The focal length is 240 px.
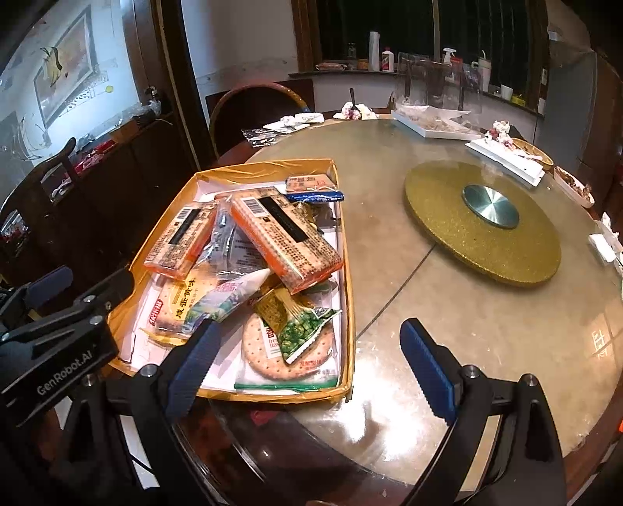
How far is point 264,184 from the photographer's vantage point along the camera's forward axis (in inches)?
14.17

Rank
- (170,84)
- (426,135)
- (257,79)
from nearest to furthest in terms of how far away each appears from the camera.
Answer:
(426,135) < (170,84) < (257,79)

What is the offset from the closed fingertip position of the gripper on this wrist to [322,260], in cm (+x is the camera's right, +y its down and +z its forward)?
(0.9, -3.4, 5.7)

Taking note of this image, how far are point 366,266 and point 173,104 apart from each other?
1.431m

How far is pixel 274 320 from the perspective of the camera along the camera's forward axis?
178 mm

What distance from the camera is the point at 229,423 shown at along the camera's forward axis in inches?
6.66

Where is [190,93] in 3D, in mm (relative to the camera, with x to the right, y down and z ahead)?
(-767, -1059, 1145)

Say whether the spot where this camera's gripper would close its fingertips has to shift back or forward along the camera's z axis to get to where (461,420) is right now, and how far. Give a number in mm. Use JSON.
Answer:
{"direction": "back", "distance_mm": 81}

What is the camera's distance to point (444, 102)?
1.619 feet

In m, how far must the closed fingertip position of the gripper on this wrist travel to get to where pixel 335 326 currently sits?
0.066

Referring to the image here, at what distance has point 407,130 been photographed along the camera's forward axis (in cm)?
58.6

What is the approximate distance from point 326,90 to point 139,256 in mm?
1556

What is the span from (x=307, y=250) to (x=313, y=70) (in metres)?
1.558

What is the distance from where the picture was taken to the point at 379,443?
15.5cm

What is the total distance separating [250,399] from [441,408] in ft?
0.370

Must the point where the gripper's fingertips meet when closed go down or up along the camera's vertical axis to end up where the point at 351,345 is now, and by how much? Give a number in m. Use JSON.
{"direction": "down", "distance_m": 0.021}

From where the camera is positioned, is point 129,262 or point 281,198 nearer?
point 281,198

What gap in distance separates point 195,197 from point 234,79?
1493 millimetres

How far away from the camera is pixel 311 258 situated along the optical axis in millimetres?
182

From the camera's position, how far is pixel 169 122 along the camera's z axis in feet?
3.337

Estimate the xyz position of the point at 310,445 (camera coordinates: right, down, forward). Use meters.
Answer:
(0.001, 0.161, 0.159)

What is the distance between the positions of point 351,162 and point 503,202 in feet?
1.056

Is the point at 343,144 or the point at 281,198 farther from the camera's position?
the point at 343,144

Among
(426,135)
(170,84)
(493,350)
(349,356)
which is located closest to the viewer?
(349,356)

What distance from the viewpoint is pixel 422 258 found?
289mm

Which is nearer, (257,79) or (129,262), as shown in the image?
(129,262)

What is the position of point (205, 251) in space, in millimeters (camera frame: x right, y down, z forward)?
(-100, -5, 215)
